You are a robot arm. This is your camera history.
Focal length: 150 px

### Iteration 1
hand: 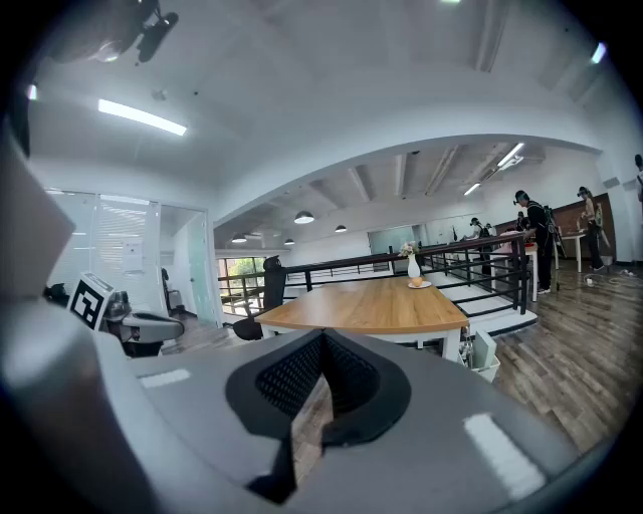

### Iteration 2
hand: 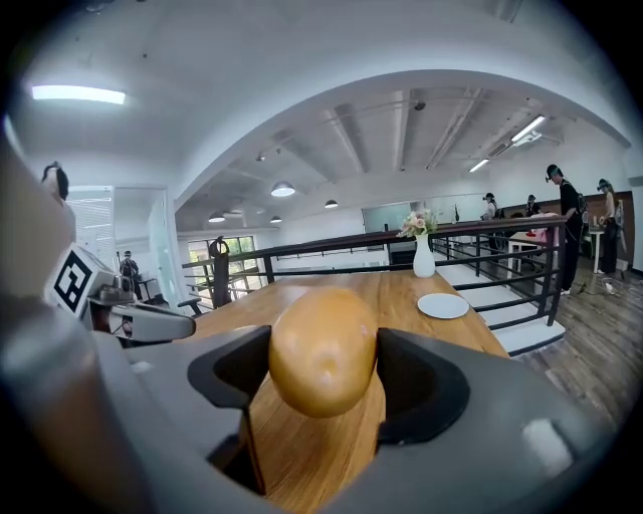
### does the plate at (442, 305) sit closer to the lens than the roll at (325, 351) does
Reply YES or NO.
NO

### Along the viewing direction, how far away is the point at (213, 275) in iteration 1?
2.62 m

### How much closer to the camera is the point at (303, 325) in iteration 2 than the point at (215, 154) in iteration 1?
2.24 m

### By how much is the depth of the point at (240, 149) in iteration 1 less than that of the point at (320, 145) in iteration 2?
1.30 m

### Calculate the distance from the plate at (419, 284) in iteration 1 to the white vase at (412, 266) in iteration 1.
0.35 m

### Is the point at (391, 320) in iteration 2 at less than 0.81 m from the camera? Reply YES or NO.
YES

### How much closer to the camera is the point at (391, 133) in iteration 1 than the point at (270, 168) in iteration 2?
2.92 m

